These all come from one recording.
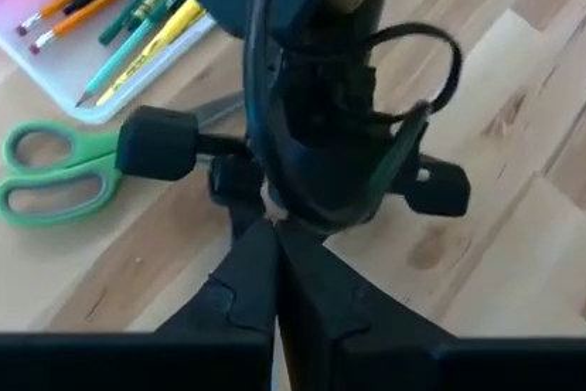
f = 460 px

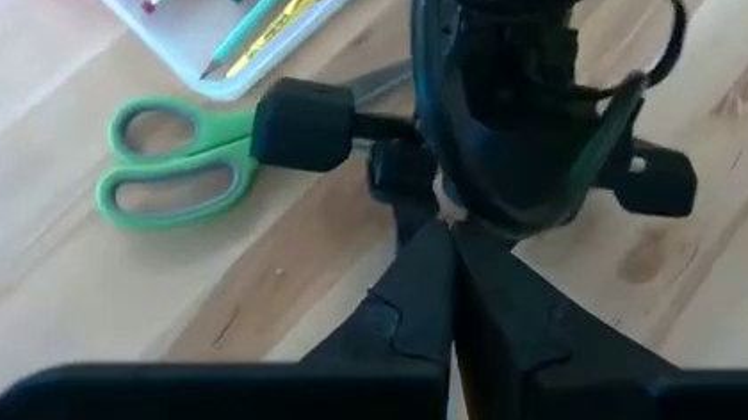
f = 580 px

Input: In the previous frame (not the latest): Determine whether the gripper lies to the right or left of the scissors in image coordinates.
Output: right
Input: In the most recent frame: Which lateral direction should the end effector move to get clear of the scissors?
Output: right
